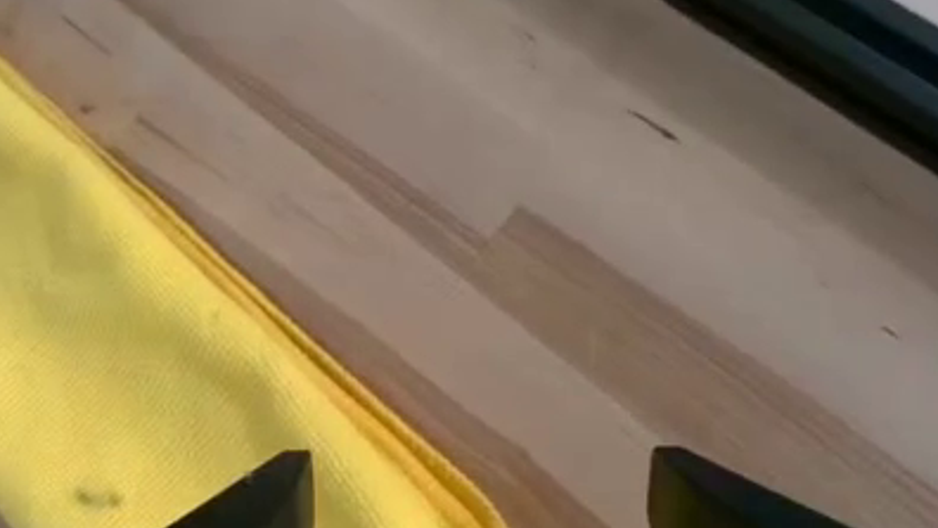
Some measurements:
From the jaws, how far left or right is the yellow towel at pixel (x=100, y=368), in metres? Round it.
=> Maybe 0.11 m to the left.
Advance the TCP 0.2 m along its approach direction: would it remain short of the yellow towel? Yes or no?
=> No.
